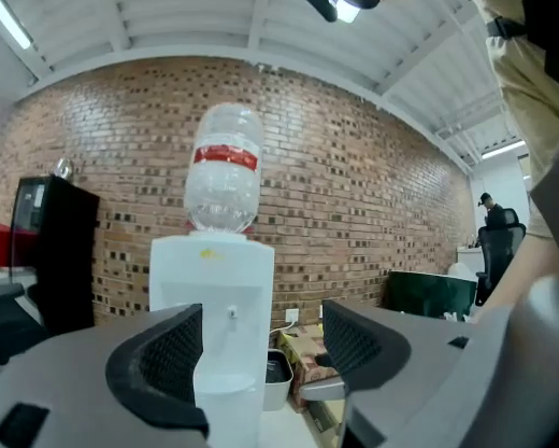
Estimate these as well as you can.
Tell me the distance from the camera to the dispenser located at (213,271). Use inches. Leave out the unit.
13.6
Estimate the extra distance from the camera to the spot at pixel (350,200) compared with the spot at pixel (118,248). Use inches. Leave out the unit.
20.4
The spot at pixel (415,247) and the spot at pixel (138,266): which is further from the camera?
spot at pixel (415,247)
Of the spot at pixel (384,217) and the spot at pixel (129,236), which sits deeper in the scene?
spot at pixel (384,217)
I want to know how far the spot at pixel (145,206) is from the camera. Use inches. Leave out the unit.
31.1
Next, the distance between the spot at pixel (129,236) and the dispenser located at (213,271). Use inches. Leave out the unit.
33.1
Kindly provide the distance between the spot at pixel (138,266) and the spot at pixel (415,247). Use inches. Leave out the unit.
94.6
